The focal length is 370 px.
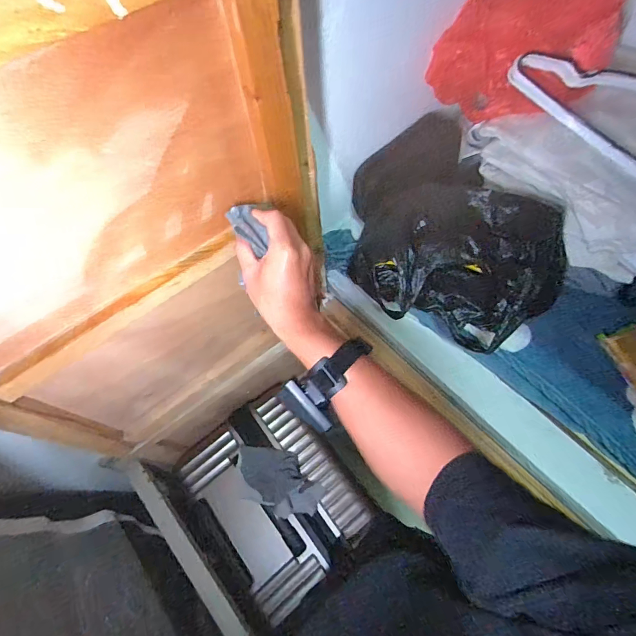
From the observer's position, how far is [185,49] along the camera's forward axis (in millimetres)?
271

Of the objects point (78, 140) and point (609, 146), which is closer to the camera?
point (78, 140)

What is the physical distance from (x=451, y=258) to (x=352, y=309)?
20.3cm

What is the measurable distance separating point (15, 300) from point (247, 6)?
12.05 inches

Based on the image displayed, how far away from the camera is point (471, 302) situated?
53.7 cm

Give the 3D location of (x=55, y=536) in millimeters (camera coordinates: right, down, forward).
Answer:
(-365, 304, 519)

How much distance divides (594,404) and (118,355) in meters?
0.632

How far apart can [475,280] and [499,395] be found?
0.183m

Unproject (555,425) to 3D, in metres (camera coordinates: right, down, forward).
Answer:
(0.351, 0.159, 0.551)

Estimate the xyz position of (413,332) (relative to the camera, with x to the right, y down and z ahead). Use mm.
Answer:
(158, 24, 620)

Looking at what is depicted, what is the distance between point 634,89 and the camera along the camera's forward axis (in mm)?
537

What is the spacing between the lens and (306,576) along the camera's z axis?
65.6cm

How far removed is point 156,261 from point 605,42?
2.056 feet

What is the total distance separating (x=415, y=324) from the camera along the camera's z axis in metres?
0.622

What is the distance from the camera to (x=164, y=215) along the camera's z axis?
1.191ft

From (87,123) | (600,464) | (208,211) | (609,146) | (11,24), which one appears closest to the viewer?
(11,24)

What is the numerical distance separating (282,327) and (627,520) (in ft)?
1.795

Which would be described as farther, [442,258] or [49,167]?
[442,258]

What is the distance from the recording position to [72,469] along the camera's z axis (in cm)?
61.6

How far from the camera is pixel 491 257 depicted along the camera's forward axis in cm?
53.9

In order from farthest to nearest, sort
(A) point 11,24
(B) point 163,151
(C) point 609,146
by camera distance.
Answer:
1. (C) point 609,146
2. (B) point 163,151
3. (A) point 11,24

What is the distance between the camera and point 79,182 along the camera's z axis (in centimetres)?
29.3

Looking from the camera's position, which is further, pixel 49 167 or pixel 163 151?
pixel 163 151
